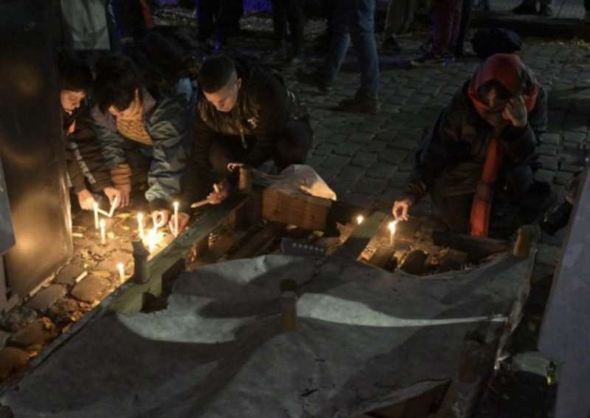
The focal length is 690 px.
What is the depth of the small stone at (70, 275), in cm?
459.8
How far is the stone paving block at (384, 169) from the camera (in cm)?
637.5
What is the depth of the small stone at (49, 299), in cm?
433.6
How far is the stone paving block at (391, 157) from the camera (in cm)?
672.3
